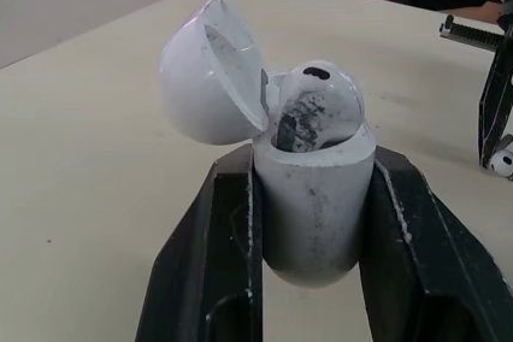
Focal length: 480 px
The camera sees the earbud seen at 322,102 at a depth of 8 cm.
